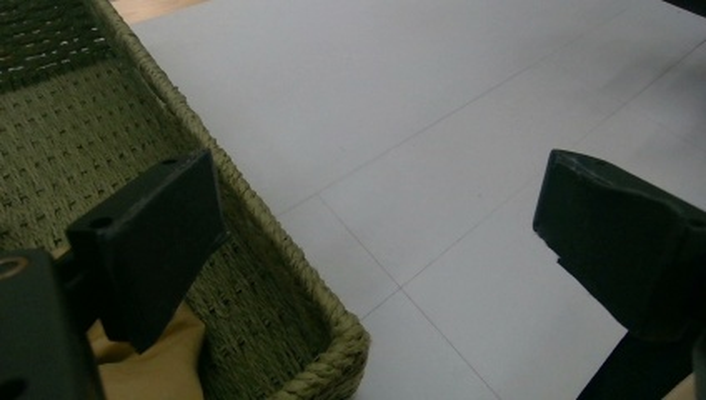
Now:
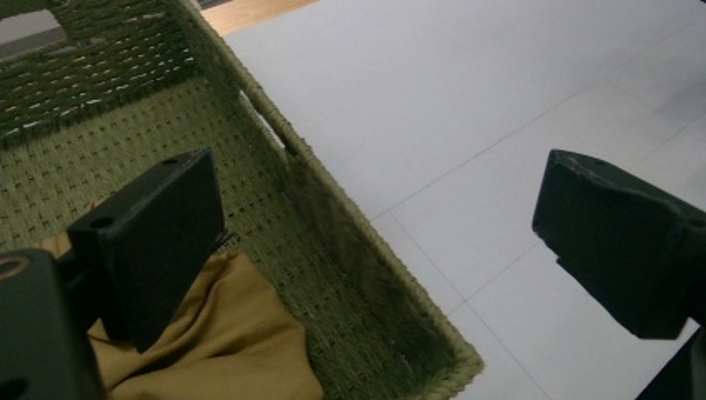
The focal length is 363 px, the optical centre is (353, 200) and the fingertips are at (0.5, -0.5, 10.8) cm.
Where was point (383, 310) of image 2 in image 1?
[298, 302]
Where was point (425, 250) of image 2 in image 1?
[356, 235]
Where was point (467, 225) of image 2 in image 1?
[404, 207]
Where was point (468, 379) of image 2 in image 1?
[346, 358]
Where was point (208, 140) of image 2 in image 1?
[116, 125]
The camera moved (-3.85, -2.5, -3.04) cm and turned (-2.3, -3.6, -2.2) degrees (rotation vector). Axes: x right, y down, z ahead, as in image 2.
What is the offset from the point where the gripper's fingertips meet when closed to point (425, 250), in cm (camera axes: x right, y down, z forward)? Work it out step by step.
Same point in image 1: (356, 235)
Lens distortion: small
Corrected for the turn = (356, 235) rotated by (2.3, 3.6, 2.2) degrees = (378, 221)
Shift in x = 378 - 425 = -47 px
Pixels from centre = 378 - 353 = 25 px
Depth = (focal length · move right - pixels from centre · move ahead) / shift = (363 · (-3.85) - 25 · (-3.04)) / (-47) = (-1397.55 - (-76)) / (-47) = -1321.55 / (-47) = 28.1 cm
Right of the camera = (x - centre x) · depth / focal length = (425 - 353) · 28.1 / 363 = 5.6 cm
Down from the camera = (y - centre y) · depth / focal length = (250 - 200) · 28.1 / 363 = 3.9 cm
From the fingertips = (right, down, depth) - fingertips = (5.6, 3.9, 28.1) - (0.5, -0.5, 10.8) = (5.1, 4.4, 17.3) cm
Would the fingertips close on that exact spot? no
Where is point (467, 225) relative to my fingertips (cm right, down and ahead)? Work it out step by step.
Same point in image 1: (404, 207)
Lens distortion: small
Corrected for the turn = (404, 207) rotated by (2.3, 3.6, 2.2) degrees = (427, 195)
Shift in x = 427 - 467 = -40 px
Pixels from centre = 427 - 353 = 74 px
Depth = (focal length · move right - pixels from centre · move ahead) / shift = (363 · (-3.85) - 74 · (-3.04)) / (-40) = (-1397.55 - (-224.96)) / (-40) = -1172.59 / (-40) = 29.3 cm
Right of the camera = (x - centre x) · depth / focal length = (467 - 353) · 29.3 / 363 = 9.2 cm
Down from the camera = (y - centre y) · depth / focal length = (225 - 200) · 29.3 / 363 = 2.0 cm
From the fingertips = (right, down, depth) - fingertips = (9.2, 2.0, 29.3) - (0.5, -0.5, 10.8) = (8.7, 2.5, 18.5) cm
Would the fingertips close on that exact spot? no
